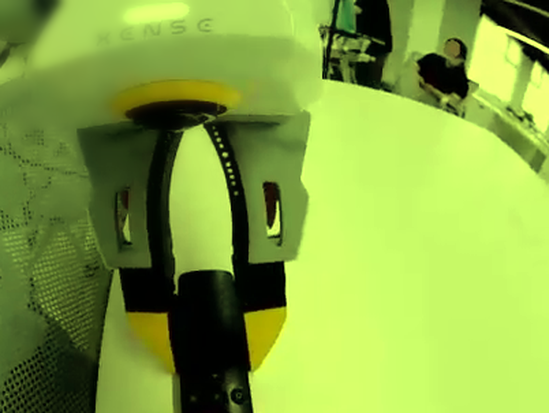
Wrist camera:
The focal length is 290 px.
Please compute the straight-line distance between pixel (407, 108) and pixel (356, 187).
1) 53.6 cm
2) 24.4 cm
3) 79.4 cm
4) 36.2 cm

1

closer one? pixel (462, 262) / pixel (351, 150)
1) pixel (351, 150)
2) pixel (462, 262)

2

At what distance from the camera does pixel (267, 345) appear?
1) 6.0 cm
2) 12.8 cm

2

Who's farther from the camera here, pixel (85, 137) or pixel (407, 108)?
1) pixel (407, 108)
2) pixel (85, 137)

1

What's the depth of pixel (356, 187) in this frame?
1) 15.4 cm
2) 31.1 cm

2

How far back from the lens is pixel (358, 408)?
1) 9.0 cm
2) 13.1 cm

2

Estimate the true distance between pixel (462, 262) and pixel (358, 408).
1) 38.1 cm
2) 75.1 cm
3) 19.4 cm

3

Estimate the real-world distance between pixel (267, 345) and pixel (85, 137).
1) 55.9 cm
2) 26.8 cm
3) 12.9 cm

3

